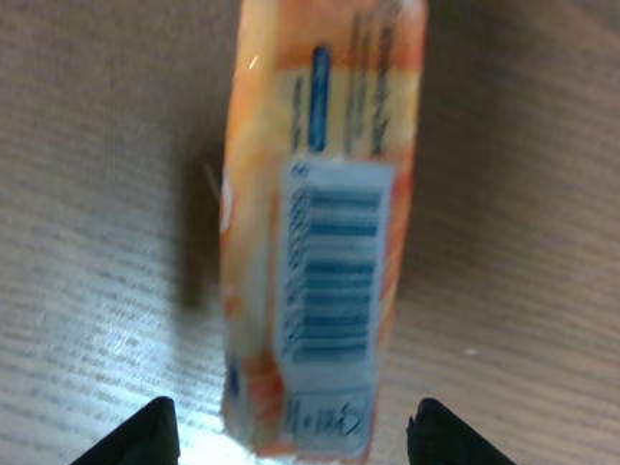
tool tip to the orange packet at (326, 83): 6.6 cm
